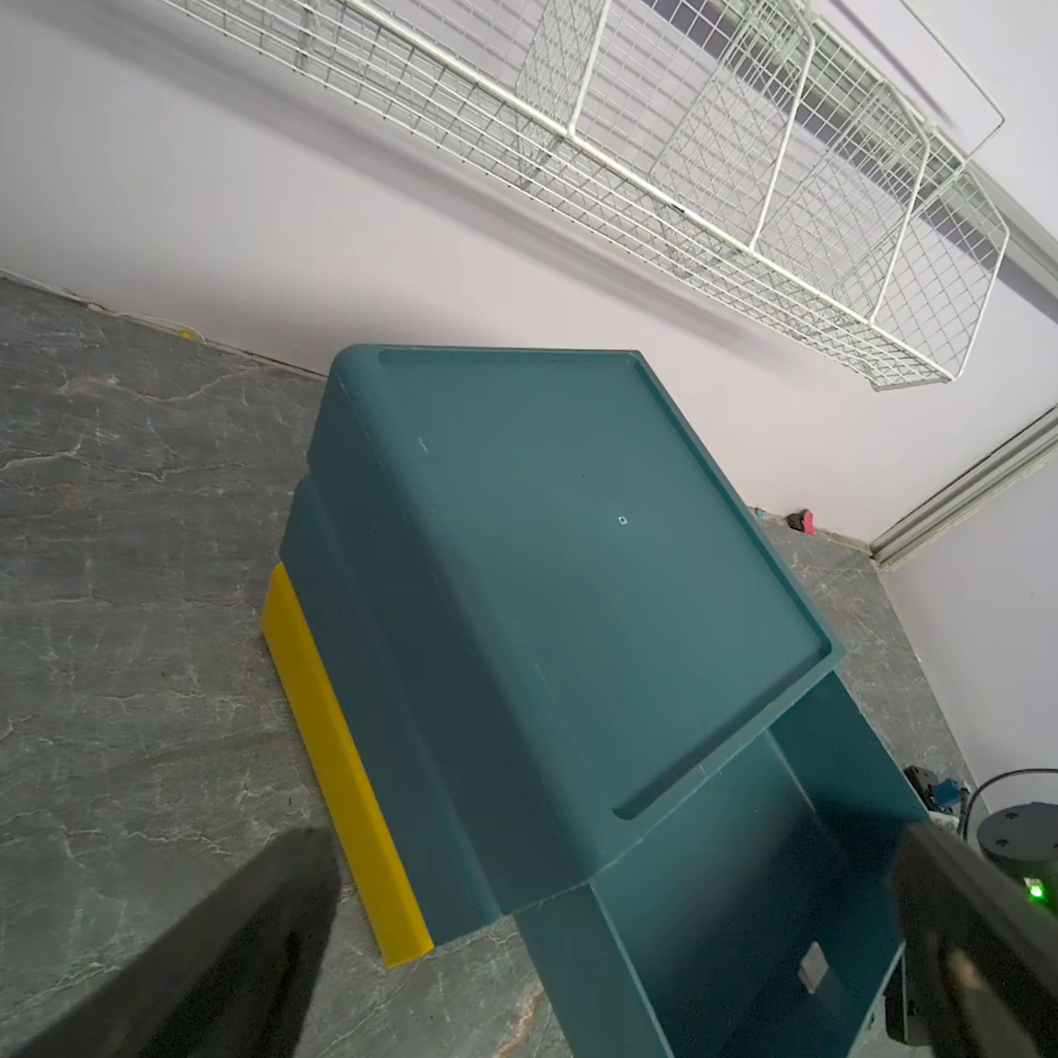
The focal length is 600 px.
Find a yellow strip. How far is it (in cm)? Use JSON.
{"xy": [359, 821], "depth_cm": 30.3}
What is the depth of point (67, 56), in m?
0.35
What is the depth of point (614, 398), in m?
0.32
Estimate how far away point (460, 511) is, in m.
0.22
